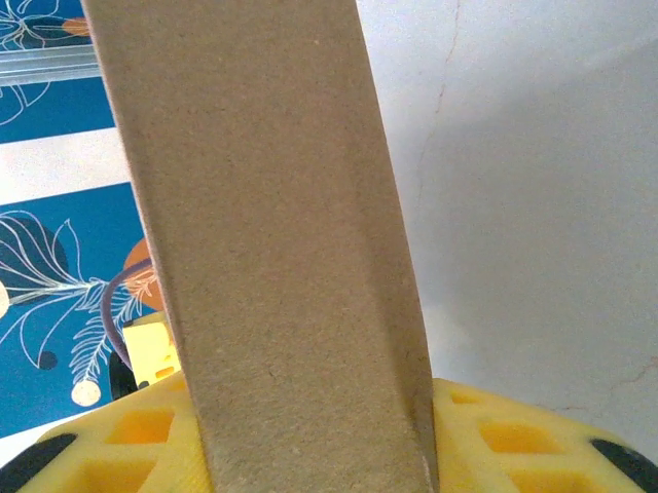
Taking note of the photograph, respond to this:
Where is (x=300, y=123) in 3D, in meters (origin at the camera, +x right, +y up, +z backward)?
(-0.004, 0.021, -0.068)

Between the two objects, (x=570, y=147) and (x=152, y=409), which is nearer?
(x=152, y=409)

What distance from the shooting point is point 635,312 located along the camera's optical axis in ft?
0.499

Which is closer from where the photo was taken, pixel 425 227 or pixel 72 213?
pixel 425 227

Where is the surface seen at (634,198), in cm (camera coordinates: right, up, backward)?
(11.0, 1.7, -14.3)

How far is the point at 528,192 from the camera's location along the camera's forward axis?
18.8cm

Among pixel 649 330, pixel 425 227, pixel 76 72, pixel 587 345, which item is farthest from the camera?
pixel 76 72

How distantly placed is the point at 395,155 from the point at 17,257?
755 millimetres

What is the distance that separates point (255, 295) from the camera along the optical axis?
6.8cm

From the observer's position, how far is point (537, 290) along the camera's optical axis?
0.647 feet

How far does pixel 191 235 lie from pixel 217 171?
11 mm

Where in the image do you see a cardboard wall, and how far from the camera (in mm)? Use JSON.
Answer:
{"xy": [279, 258], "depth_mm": 68}

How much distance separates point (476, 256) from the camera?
0.779ft

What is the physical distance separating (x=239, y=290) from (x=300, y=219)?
1.6 centimetres

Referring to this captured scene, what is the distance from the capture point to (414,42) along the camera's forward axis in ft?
0.805

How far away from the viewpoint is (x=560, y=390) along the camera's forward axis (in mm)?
197

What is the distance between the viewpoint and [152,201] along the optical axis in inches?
2.54

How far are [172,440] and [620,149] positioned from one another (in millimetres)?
166
